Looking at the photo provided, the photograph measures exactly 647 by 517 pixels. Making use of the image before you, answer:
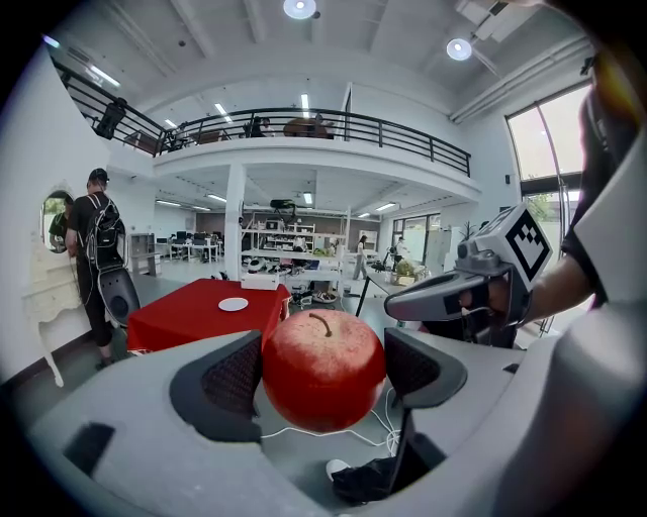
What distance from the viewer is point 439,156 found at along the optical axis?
2.682 metres

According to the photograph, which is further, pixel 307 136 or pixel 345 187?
pixel 345 187

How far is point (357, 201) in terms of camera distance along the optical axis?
566.6 centimetres

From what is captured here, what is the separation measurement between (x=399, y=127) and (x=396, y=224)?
426.2 centimetres

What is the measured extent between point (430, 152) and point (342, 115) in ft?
6.991

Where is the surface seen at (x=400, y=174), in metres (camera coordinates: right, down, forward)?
(1.471, -1.573, 2.510)

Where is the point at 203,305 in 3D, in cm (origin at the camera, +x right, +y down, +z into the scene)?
(-63.7, 26.1, 67.0)

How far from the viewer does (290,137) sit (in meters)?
2.208

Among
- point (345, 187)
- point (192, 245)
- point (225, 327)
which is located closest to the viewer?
point (225, 327)

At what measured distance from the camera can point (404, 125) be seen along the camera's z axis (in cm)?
257.4

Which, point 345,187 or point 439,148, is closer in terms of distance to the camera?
point 439,148

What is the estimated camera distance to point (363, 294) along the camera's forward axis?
71.37 inches

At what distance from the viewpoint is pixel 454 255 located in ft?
10.651

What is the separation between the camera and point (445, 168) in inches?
96.85

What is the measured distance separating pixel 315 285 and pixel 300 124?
10.887 ft

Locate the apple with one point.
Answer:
(324, 369)

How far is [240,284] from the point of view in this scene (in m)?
1.051

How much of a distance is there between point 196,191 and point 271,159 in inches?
158.60
